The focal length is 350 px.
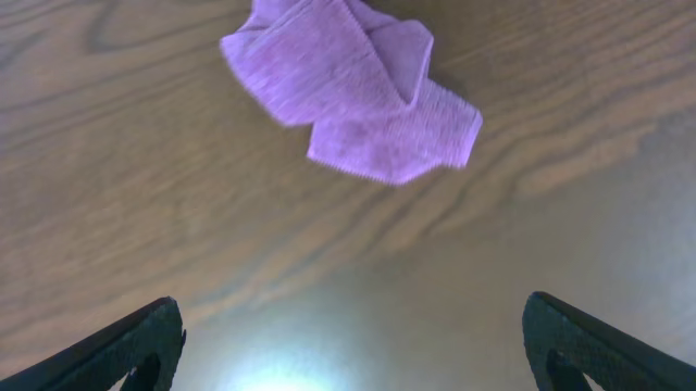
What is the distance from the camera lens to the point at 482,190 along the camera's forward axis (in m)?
0.27

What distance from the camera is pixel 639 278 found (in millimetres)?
257

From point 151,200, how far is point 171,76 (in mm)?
103

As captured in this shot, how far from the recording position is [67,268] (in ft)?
0.93

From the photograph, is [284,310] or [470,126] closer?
[470,126]

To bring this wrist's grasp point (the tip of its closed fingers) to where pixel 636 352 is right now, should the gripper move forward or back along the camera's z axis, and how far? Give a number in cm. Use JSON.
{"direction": "back", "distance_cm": 3.5}

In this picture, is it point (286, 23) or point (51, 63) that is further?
point (51, 63)

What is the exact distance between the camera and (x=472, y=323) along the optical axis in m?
0.26

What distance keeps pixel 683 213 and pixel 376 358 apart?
251 millimetres

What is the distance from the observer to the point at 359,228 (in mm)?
271

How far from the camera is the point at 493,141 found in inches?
10.56

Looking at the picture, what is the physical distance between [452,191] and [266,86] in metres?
0.16

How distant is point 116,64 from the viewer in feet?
0.96

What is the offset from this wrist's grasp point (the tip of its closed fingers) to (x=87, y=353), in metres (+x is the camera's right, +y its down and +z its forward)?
(-0.050, -0.004, -0.027)

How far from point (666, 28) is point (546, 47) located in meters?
0.09

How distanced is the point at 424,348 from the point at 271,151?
19.1cm

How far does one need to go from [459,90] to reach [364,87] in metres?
0.09

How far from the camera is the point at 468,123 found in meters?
0.25

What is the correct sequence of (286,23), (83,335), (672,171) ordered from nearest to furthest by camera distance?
1. (286,23)
2. (672,171)
3. (83,335)

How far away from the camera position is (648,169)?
26.0 centimetres

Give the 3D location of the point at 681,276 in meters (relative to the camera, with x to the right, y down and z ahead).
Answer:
(0.245, 0.060, 0.255)

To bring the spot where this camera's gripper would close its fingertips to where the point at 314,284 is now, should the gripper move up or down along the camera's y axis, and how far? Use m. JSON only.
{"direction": "down", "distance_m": 0.034}

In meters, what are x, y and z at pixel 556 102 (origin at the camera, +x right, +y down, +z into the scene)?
(0.161, -0.070, 0.267)

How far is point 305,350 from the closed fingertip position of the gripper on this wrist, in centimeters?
19.5

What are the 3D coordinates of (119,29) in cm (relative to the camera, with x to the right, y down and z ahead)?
(-19.0, -13.8, 29.3)

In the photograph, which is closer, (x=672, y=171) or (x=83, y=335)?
(x=672, y=171)

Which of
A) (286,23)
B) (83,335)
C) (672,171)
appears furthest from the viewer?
(83,335)
